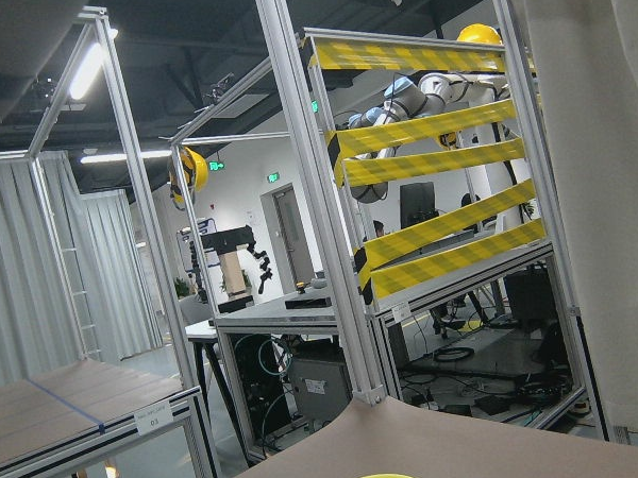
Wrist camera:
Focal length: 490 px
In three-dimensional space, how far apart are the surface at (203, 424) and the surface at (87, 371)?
0.86 m
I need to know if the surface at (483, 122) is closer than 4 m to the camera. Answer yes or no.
yes
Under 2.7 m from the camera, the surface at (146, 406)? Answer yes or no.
yes
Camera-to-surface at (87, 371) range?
1.82 m
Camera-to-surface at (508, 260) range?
2.03 m
